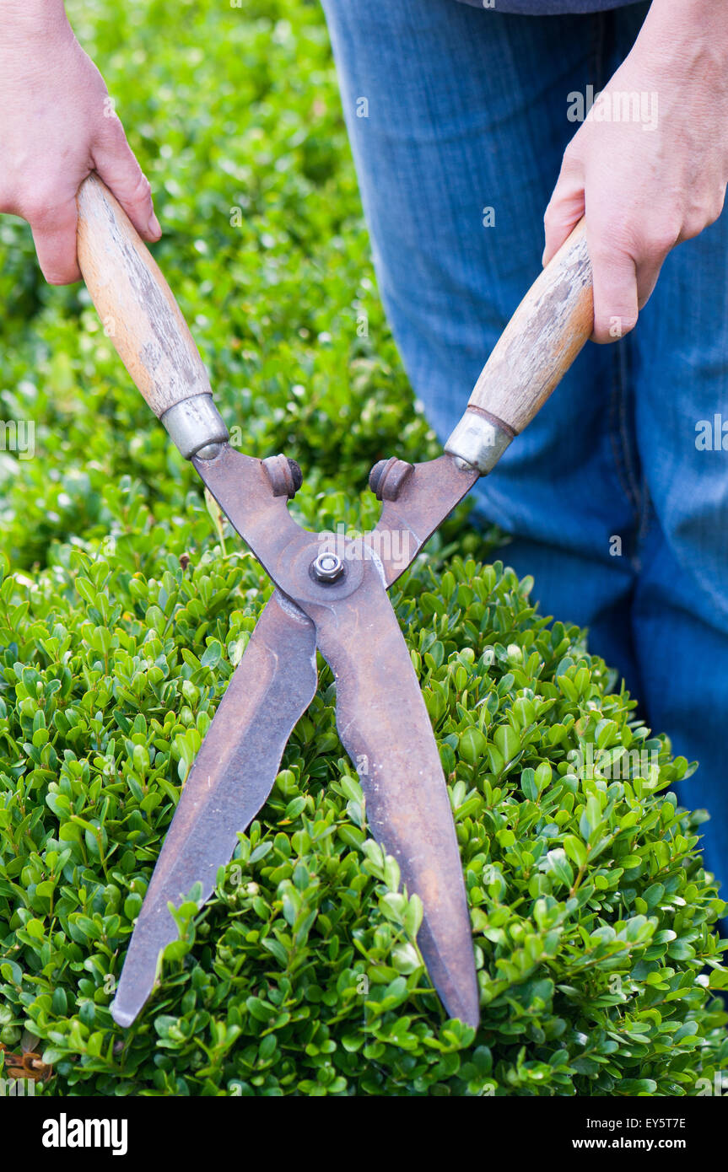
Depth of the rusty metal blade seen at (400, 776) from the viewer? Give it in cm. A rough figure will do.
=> Roughly 77 centimeters.
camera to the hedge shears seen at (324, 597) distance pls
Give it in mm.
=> Roughly 809 millimeters.
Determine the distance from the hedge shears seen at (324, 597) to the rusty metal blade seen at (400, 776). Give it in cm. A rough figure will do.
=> Roughly 11 centimeters.
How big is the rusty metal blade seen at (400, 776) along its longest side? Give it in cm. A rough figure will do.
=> Roughly 24 centimeters.
